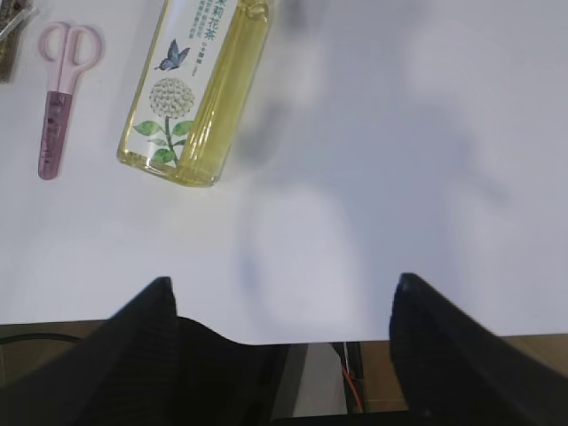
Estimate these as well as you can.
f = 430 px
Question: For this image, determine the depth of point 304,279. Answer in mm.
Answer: Roughly 320mm from the viewpoint.

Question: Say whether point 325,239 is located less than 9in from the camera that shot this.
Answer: no

